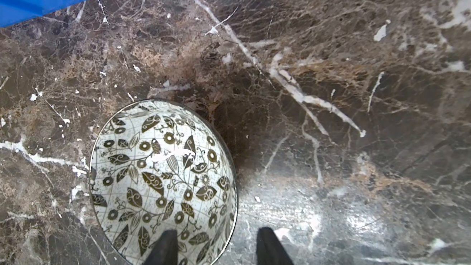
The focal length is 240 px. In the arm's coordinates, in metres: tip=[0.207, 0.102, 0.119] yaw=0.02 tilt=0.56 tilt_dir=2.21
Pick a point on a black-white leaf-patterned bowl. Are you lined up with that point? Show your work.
Black-white leaf-patterned bowl: at (161, 169)
Going straight down, the gripper lands at: (261, 166)
Offset right in the picture ≈ -0.088 m
Offset up in the picture ≈ -0.007 m
Picture right, in the arm's axes = (cos(yaw), sin(yaw)) = (cos(0.02), sin(0.02)) = (1.000, 0.020)
Picture up, in the arm's axes = (-sin(yaw), cos(yaw)) = (-0.020, 1.000)
Move = offset right × picture right + offset up × picture up = -0.088 × (1.000, 0.020) + (-0.007) × (-0.020, 1.000) = (-0.088, -0.009) m
Goal = tip + move = (0.207, 0.102) + (-0.088, -0.009) = (0.119, 0.093) m
Length of the move = √((-0.088)² + (-0.009)²) = 0.088 m
Lined up (within 0.02 m)? 0.088 ≥ 0.02, so no
